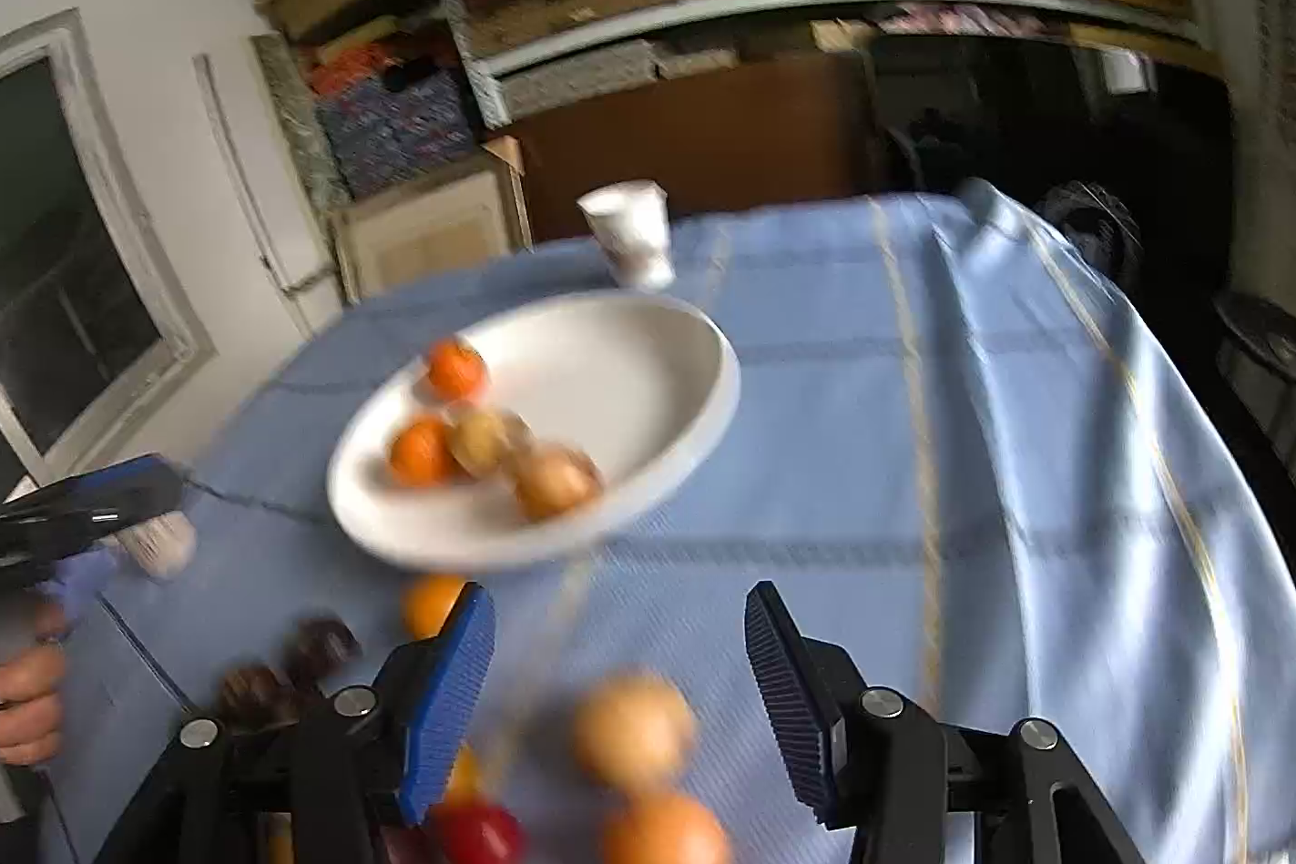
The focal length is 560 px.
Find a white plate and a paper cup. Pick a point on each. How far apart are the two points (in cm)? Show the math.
White plate: pixel (645, 360), depth ≈ 37.9 cm
Paper cup: pixel (633, 244), depth ≈ 47.3 cm
Difference in the image plane ≈ 12.1 cm
Depth difference = 47.3 − 37.9 = 9.4 cm
Total distance = √(difference in the image plane² + depth difference²) = √(12.1² + 9.4²) = 15.3 cm
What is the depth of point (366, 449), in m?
0.353
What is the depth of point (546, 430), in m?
0.354
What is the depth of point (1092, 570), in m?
0.169
